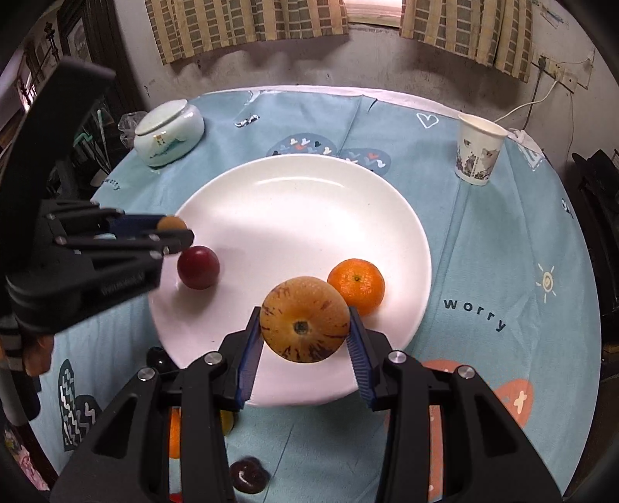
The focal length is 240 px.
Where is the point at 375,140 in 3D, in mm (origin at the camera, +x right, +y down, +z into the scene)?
(100, -162, 307)

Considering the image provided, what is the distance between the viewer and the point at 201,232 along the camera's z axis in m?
0.24

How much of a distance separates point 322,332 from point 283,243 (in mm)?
143

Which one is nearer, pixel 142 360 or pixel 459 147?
pixel 142 360

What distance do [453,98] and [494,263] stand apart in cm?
84.3

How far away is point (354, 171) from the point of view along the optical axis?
0.794ft

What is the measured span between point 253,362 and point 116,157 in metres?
1.73

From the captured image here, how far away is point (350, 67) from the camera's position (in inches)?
27.60

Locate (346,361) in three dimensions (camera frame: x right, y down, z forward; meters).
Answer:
(0.029, 0.079, 0.160)

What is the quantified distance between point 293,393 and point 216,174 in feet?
0.93

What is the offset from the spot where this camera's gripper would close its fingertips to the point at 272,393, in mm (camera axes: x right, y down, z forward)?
(-24, 60, 13)

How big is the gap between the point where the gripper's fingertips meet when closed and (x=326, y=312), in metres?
0.04

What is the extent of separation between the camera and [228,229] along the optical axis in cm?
24.4

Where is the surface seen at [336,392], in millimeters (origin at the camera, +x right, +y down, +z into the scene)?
(19, 88, 131)

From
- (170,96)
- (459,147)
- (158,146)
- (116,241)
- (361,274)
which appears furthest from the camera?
(170,96)

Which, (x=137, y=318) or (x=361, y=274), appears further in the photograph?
(x=137, y=318)

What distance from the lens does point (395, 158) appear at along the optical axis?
11.19 inches

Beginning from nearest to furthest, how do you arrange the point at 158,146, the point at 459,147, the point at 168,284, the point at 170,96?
the point at 168,284, the point at 459,147, the point at 158,146, the point at 170,96

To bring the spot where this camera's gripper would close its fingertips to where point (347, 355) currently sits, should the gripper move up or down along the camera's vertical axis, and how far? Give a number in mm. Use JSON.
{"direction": "down", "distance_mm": 40}

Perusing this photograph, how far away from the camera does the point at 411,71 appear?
0.63 m

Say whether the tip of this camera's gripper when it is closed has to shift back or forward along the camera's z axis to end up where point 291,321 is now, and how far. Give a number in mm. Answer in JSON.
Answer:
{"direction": "back", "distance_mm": 34}

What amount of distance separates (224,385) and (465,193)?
12.19 inches

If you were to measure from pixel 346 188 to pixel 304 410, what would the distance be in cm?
21.5

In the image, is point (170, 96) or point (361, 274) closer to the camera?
point (361, 274)

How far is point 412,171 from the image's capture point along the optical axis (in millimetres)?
269

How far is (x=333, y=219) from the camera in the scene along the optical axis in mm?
237

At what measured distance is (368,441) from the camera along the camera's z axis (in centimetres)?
13.3
